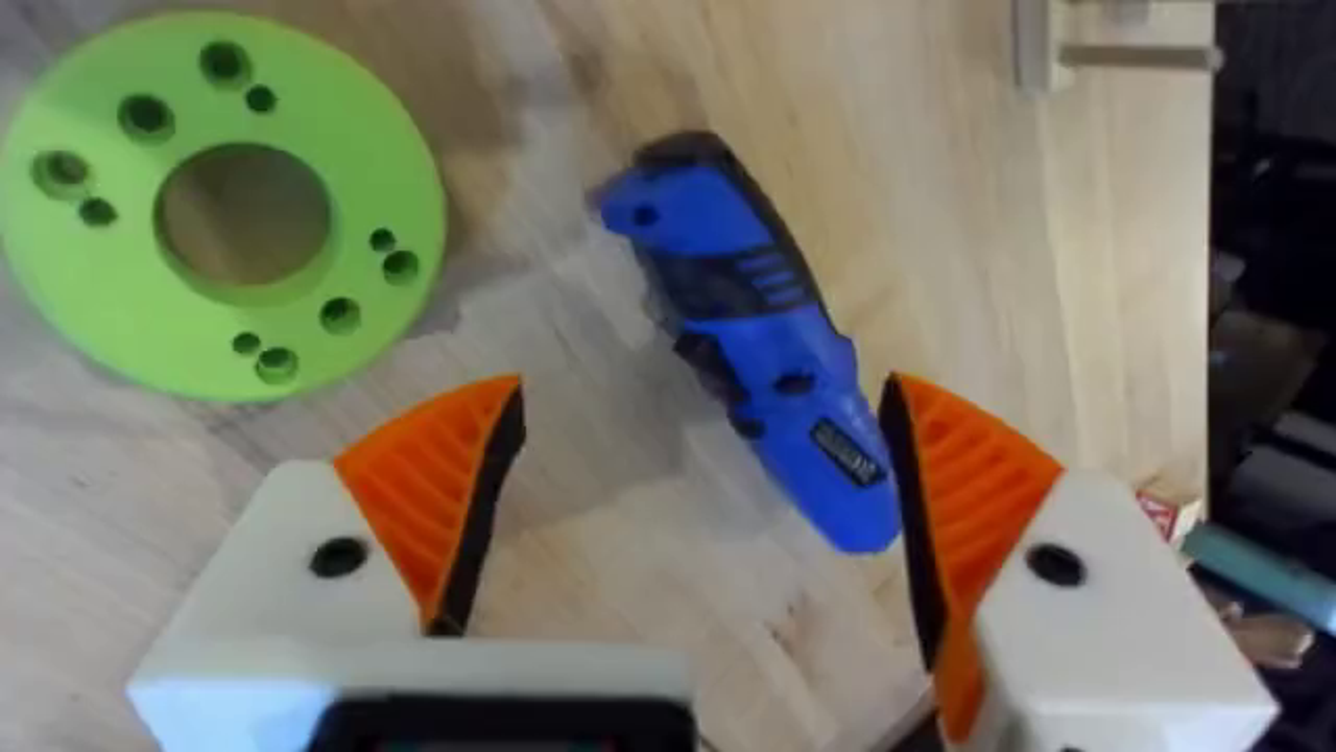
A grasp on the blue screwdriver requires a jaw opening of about 1.8 inches.
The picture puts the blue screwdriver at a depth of 9.9 inches.
